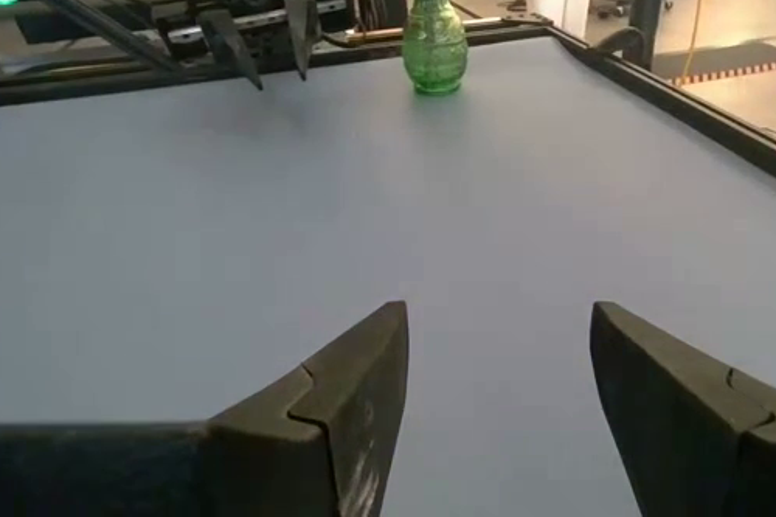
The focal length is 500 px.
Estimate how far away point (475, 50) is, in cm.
66.9
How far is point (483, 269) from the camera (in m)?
0.30
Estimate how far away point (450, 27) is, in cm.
52.6
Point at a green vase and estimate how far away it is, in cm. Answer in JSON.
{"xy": [436, 50], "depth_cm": 53.0}
